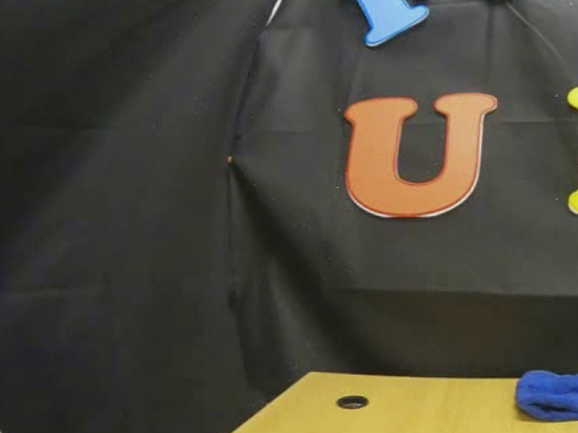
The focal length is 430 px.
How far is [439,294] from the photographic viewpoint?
2.350 ft

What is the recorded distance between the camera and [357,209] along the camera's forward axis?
84.0cm

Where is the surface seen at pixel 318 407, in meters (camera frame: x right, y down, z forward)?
(0.027, 0.343, 0.633)

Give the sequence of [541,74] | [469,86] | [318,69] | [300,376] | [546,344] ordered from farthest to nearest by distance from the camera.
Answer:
[318,69] > [300,376] > [469,86] > [541,74] > [546,344]

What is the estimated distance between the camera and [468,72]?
2.611ft

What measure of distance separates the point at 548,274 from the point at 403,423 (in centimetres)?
38.3

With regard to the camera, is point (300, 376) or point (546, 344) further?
point (300, 376)

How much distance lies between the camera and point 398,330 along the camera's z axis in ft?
2.47

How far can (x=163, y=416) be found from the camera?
2.515 feet

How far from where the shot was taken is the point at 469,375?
0.67 m

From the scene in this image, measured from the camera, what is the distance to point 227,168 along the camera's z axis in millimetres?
990

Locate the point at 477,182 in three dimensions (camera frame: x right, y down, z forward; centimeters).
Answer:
(34.1, -7.9, 72.7)

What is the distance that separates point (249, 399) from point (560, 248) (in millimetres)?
759

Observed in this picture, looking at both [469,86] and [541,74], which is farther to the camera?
[469,86]

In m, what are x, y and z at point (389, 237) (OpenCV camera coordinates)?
(0.192, 0.047, 0.794)

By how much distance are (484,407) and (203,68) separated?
3.267ft

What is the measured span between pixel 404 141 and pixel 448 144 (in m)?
0.09

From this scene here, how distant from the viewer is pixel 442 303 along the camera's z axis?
71.1cm

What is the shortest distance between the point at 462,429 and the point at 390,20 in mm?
989

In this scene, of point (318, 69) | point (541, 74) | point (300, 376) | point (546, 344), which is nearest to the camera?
point (546, 344)

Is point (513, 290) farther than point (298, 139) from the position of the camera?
No

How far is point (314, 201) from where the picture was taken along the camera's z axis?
88.6 centimetres

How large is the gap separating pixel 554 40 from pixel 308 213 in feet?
2.14
